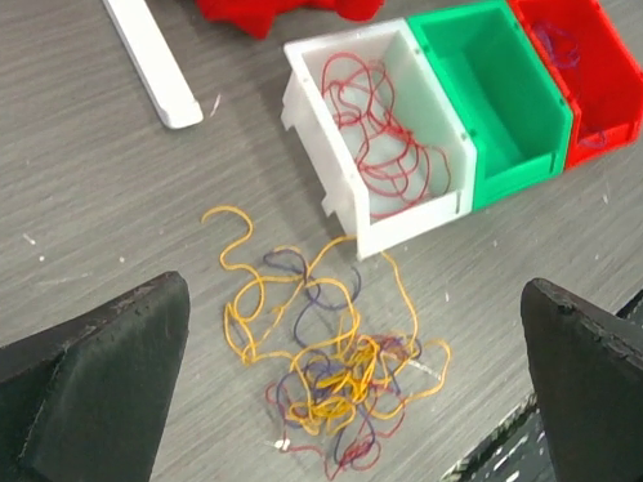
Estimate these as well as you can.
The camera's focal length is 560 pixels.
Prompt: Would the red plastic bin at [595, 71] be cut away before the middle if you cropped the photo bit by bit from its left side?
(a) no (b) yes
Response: a

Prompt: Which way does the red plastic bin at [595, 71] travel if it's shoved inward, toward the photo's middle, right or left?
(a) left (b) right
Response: a

